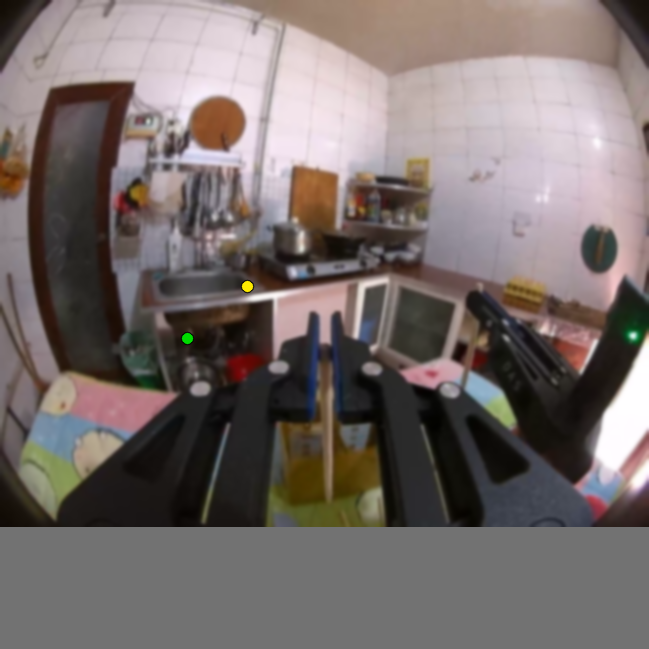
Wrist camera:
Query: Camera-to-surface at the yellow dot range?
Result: 3.9 ft
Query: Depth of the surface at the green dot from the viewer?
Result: 4.5 ft
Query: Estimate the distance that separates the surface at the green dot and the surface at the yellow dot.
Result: 2.1 ft
